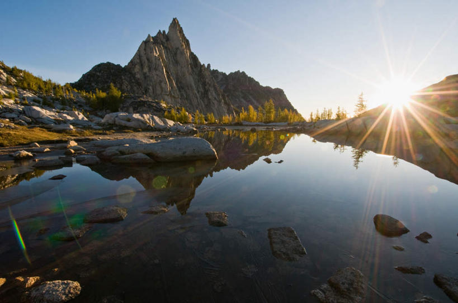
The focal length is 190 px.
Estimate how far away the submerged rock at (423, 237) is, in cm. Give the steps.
Edges: (416, 235), (428, 242)
Physical span ≈ 30.8 cm
Span in the image = √((428 - 416)² + (242 - 235)²) = 14 px
Distance from the camera = focal length · physical span / span in the image = 190 · 30.8 / 14 = 418.0 cm
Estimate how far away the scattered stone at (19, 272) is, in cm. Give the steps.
Edges: (9, 274), (27, 269)
Physical span ≈ 29.2 cm
Span in the image = √((27 - 9)² + (274 - 269)²) = 19 px
Distance from the camera = focal length · physical span / span in the image = 190 · 29.2 / 19 = 292.0 cm
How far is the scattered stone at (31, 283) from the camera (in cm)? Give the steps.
Edges: (23, 285), (40, 278)
Physical span ≈ 27.5 cm
Span in the image = √((40 - 23)² + (285 - 278)²) = 18 px
Distance from the camera = focal length · physical span / span in the image = 190 · 27.5 / 18 = 290.3 cm
